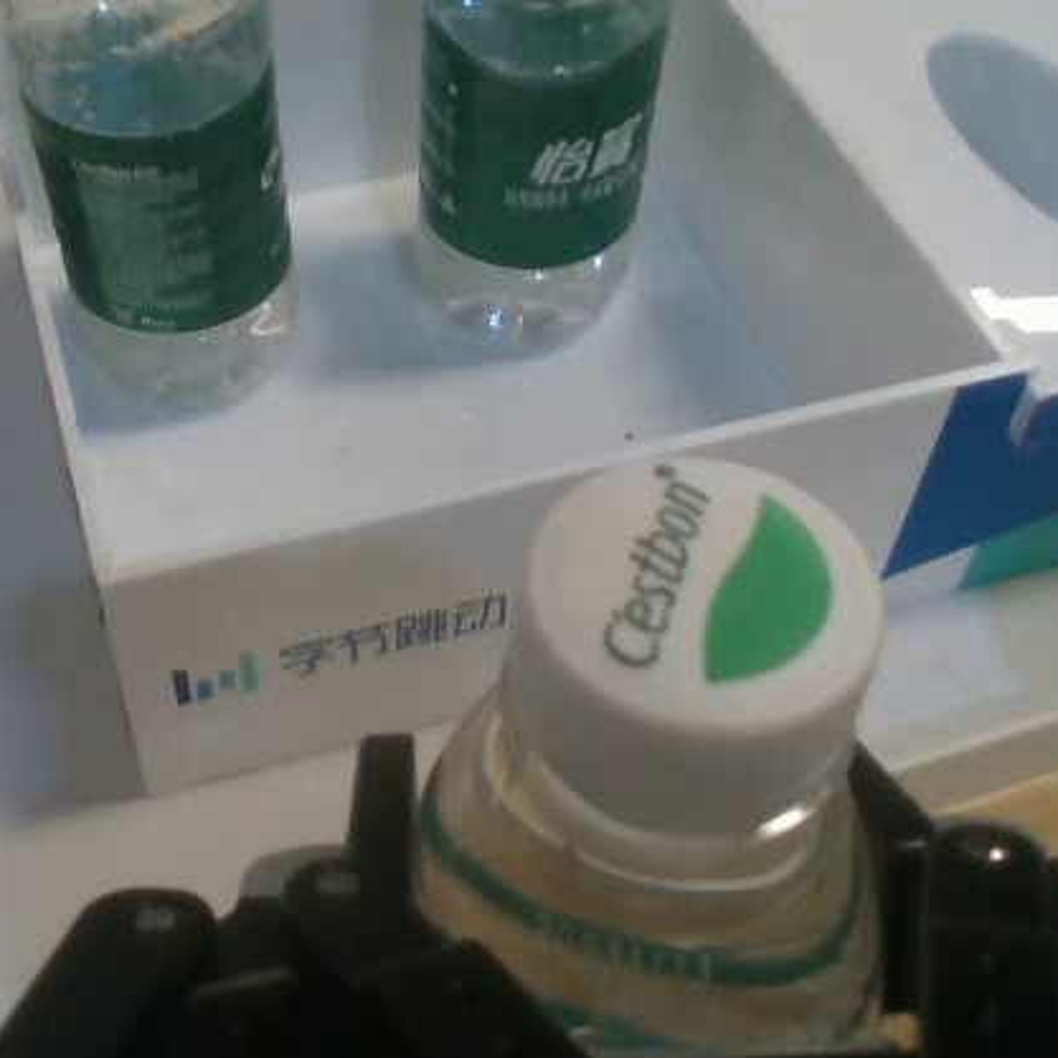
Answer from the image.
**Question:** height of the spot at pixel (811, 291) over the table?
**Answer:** It's 0.038 meters up.

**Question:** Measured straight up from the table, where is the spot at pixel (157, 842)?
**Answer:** It's 0.000 meters up.

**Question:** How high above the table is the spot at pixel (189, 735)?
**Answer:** It's 0.023 meters up.

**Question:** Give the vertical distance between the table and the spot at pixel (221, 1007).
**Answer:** Its height is 0.177 meters.

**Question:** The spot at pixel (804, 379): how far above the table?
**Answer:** Its height is 0.015 meters.

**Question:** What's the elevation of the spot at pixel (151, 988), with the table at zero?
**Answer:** Its height is 0.186 meters.

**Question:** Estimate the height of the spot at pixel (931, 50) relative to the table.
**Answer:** It's 0.071 meters up.

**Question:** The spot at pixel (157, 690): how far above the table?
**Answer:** It's 0.042 meters up.

